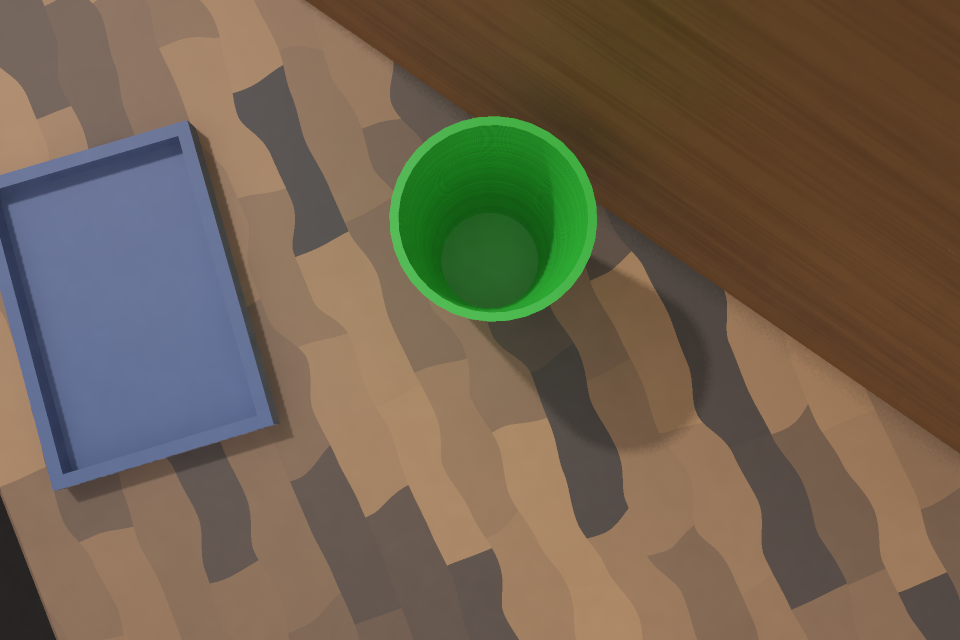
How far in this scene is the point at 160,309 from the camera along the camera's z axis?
0.40 m

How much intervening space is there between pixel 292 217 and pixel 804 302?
0.22 metres

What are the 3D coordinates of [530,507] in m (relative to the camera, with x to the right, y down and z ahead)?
(0.022, 0.082, 0.398)

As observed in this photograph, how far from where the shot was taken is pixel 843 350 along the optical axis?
0.37 m

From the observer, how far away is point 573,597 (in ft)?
1.30

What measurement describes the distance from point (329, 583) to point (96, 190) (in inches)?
7.99

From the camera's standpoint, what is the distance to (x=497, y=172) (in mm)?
353

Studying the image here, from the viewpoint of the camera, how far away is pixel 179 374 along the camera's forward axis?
0.40 m

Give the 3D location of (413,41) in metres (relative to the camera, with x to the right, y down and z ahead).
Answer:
(-0.027, -0.113, 0.368)

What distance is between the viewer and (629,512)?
398 mm

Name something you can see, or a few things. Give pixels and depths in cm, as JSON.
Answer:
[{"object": "cup", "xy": [493, 218], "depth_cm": 40.4}]

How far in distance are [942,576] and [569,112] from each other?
0.26 meters

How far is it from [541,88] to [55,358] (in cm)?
24.4

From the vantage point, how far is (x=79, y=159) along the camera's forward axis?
0.40 metres

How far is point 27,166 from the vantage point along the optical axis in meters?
0.41
